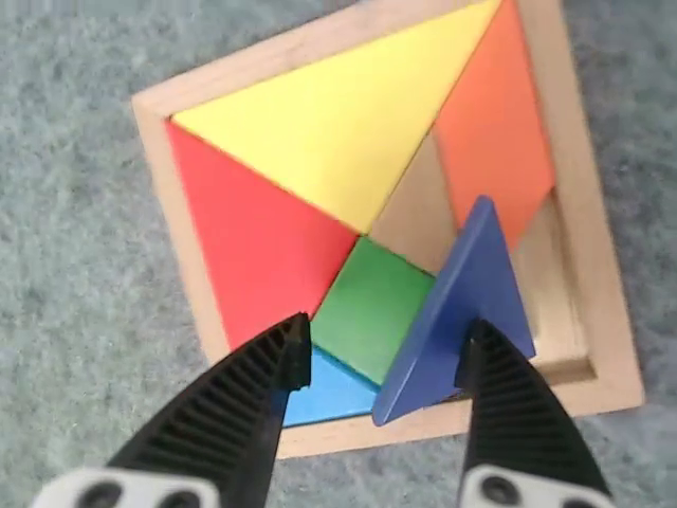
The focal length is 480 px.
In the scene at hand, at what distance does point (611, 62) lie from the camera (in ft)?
0.40

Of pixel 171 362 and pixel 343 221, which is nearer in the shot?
pixel 343 221

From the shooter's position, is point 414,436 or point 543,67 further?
point 414,436

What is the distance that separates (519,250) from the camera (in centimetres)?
13.1

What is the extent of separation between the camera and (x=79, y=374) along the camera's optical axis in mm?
178

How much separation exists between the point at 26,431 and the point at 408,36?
203mm

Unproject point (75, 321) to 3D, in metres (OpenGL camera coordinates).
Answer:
(-0.100, -0.024, -0.176)

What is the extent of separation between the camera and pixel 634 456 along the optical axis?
0.439 ft

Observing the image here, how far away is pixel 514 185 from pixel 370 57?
5.1 cm

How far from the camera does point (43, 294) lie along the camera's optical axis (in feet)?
0.58

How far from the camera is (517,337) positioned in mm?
132

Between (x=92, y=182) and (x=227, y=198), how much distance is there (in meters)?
0.06

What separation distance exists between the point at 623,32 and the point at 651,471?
0.12 m

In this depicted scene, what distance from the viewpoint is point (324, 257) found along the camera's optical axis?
0.452ft

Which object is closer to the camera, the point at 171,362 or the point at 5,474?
the point at 171,362

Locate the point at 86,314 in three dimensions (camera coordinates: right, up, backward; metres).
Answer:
(-0.095, -0.022, -0.174)

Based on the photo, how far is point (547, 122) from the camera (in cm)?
11.9

